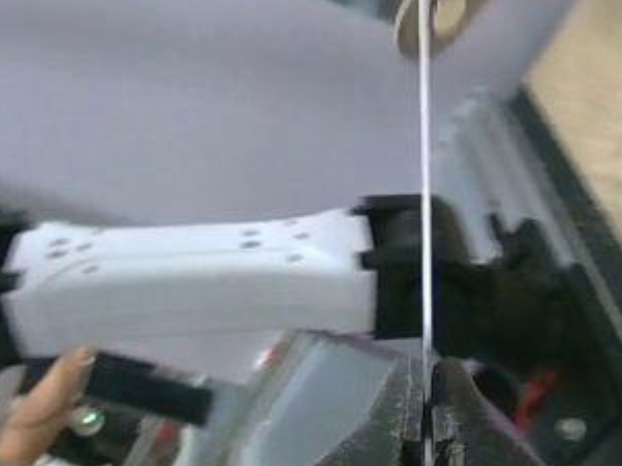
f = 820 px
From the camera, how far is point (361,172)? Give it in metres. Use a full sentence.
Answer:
The camera sees point (361,172) at a depth of 0.804 m.
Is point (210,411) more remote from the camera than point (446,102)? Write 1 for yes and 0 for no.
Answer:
1
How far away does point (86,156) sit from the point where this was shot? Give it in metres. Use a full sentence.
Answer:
The picture puts point (86,156) at a depth of 0.777 m.
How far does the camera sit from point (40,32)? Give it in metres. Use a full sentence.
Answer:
The depth at point (40,32) is 0.707 m.
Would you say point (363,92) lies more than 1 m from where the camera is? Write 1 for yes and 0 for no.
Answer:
0
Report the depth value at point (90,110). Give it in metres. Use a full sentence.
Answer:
The z-distance from the camera to point (90,110) is 0.751 m.
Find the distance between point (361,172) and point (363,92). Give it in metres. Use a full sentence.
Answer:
The direct distance between point (361,172) and point (363,92) works out to 0.086 m.
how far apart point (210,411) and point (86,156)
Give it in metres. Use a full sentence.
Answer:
The real-world distance between point (210,411) and point (86,156) is approximately 0.670 m.
